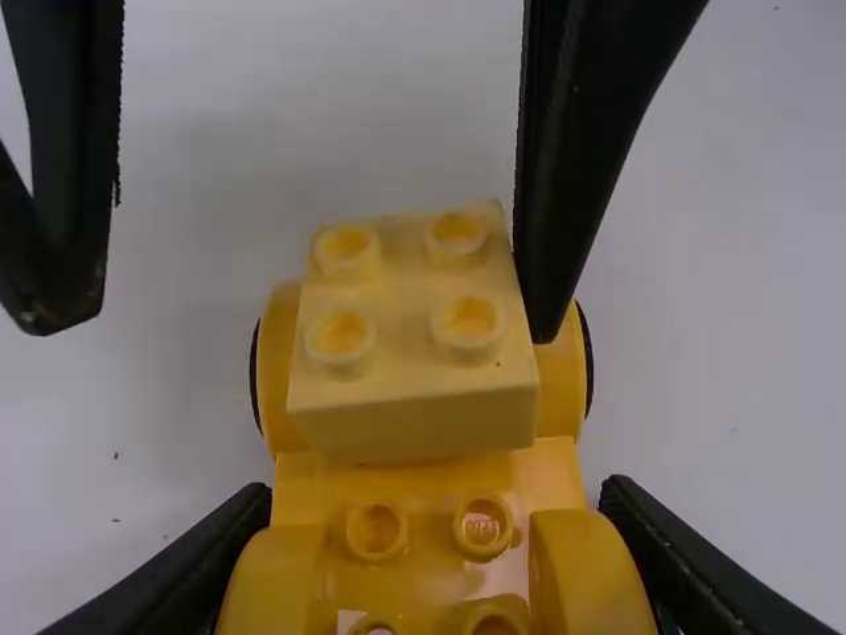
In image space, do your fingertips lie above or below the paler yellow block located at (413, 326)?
below

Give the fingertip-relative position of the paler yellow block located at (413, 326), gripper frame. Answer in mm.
left by 3 / up by 41 / back by 7

